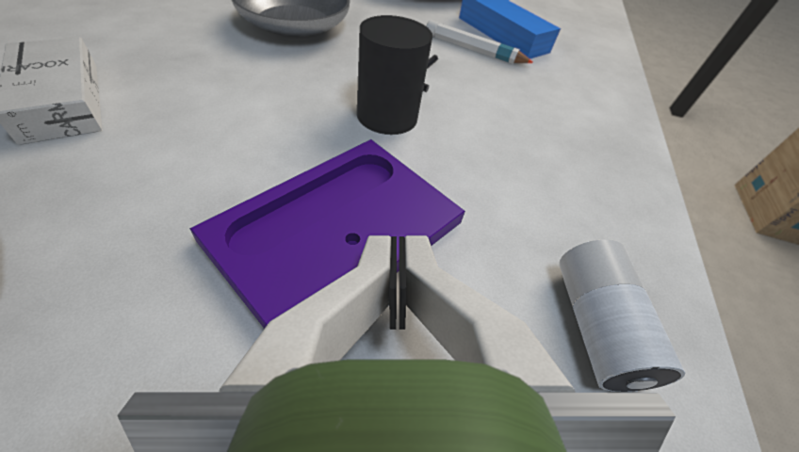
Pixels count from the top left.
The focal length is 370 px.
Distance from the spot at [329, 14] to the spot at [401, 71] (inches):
6 inches
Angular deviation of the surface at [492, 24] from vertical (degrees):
0 degrees
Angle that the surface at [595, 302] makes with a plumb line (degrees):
31 degrees
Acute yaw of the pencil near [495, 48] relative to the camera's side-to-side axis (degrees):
27 degrees
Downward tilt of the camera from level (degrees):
50 degrees
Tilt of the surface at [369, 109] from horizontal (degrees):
90 degrees
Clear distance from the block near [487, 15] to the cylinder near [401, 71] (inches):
5 inches
